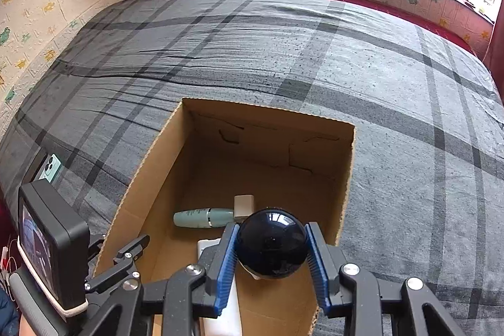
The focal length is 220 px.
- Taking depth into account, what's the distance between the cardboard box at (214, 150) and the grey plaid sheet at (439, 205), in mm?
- 379mm
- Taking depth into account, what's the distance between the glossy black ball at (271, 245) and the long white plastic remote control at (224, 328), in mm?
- 191mm
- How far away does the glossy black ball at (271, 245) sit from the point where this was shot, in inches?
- 3.8in
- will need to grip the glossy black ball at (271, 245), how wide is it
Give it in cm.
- 3.5cm
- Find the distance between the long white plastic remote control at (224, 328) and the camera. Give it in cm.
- 20.2cm
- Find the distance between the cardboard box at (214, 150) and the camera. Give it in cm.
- 33.5cm
